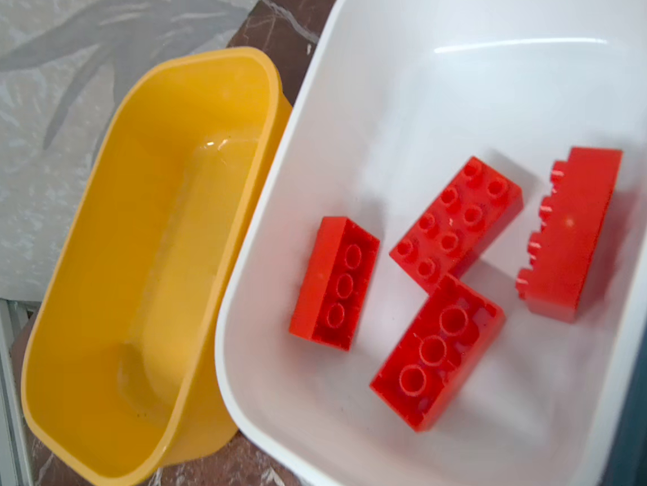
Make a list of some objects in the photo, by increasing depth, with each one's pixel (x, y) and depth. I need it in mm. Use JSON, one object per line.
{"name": "red toy brick", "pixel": [561, 253], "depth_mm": 152}
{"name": "red toy brick", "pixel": [453, 329], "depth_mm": 177}
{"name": "red toy brick", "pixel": [479, 202], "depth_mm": 187}
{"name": "red toy brick", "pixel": [328, 310], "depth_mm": 201}

